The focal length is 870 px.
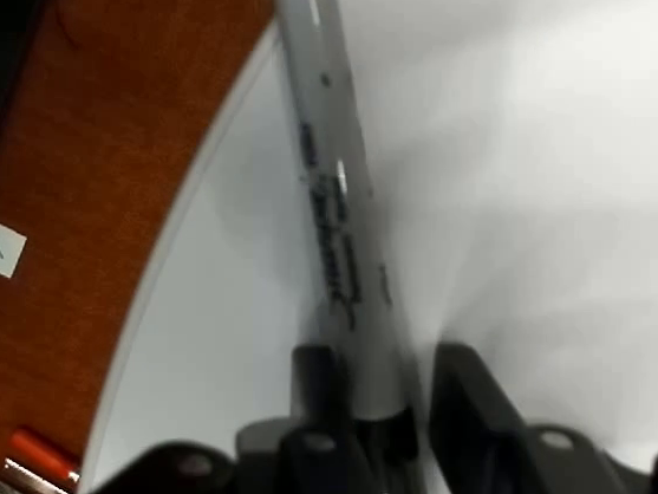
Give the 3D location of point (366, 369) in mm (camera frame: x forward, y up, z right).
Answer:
(159, -22, 7)

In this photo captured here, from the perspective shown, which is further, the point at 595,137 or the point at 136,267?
the point at 136,267

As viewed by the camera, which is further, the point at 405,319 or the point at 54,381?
the point at 54,381

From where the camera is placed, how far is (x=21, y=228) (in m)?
0.92

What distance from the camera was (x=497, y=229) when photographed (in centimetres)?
16.9

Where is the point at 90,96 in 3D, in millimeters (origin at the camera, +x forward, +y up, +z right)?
(892, 157, -249)

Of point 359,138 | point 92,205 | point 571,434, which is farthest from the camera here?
point 92,205

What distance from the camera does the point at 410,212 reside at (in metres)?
0.17

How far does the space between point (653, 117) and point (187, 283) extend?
9.0 centimetres

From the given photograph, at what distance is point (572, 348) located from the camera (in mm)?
176

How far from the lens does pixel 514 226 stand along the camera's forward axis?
169 mm

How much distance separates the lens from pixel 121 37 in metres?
0.88

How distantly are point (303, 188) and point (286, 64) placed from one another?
0.86 inches

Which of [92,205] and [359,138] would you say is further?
[92,205]

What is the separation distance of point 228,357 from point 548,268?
6.4cm

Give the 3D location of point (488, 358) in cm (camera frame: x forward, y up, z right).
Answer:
(17.5, -2.2, 3.1)

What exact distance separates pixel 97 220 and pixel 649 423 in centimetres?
80.8

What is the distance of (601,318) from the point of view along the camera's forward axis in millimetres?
174

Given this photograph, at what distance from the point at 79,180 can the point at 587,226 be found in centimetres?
80.8

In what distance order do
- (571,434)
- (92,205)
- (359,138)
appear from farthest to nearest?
1. (92,205)
2. (359,138)
3. (571,434)

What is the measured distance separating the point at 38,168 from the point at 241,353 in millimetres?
801

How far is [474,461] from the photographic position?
140 millimetres

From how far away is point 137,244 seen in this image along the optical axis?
0.93 metres
